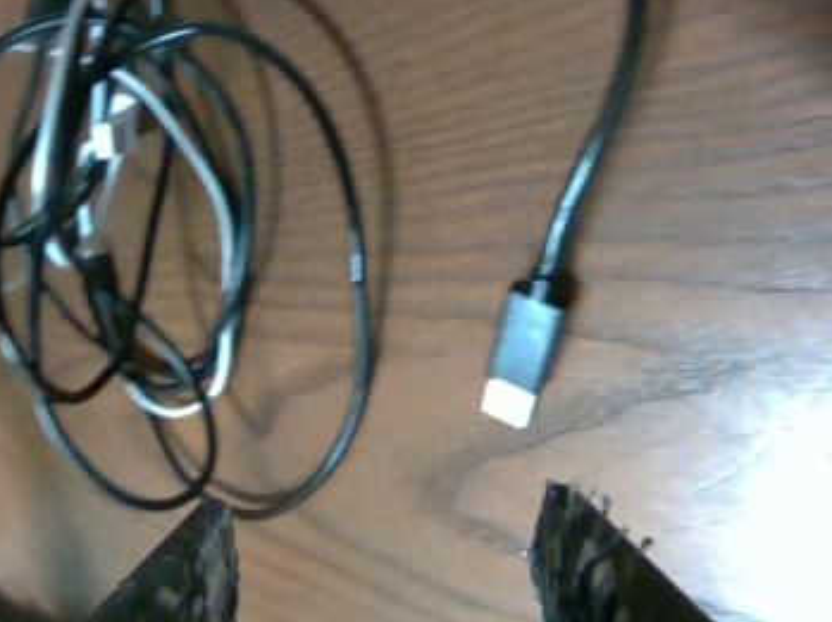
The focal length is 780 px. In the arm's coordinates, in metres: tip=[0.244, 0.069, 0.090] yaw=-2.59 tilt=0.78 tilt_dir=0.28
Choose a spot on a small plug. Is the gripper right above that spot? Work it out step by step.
Small plug: pixel (530, 330)
Where the gripper would land: (700, 369)
Offset right in the picture ≈ -0.040 m
Offset up in the picture ≈ 0.002 m
Picture right, in the arm's axes = (cos(yaw), sin(yaw)) = (cos(-2.59), sin(-2.59)) = (-0.852, -0.524)
Picture up, in the arm's axes = (-sin(yaw), cos(yaw)) = (0.524, -0.852)
Move = offset right · picture right + offset up · picture up = -0.040 · (-0.852, -0.524) + 0.002 · (0.524, -0.852) = (0.035, 0.019) m
Goal = tip + move = (0.244, 0.069) + (0.035, 0.019) = (0.279, 0.088) m
Distance to move = √(0.035² + 0.019²) = 0.040 m
Lined up (within 0.02 m)? 0.040 ≥ 0.02, so no
